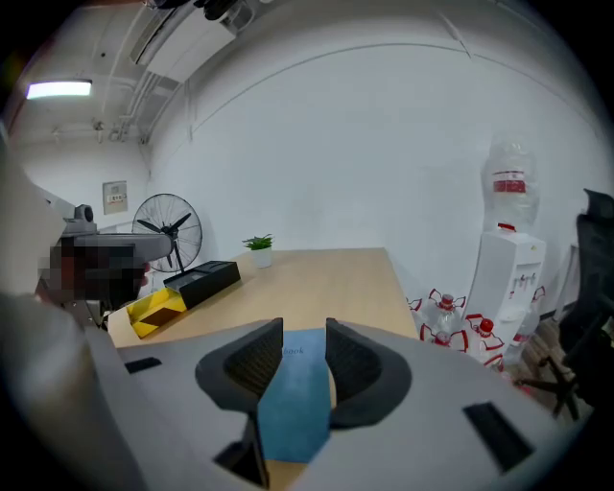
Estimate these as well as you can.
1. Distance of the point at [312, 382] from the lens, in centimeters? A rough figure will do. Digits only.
16
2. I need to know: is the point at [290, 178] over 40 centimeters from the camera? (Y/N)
Y
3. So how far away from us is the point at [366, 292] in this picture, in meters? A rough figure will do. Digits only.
0.37
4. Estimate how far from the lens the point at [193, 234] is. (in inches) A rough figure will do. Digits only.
46
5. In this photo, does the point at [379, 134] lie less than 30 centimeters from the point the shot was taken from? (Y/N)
N
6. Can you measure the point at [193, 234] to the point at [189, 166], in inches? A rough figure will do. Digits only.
30
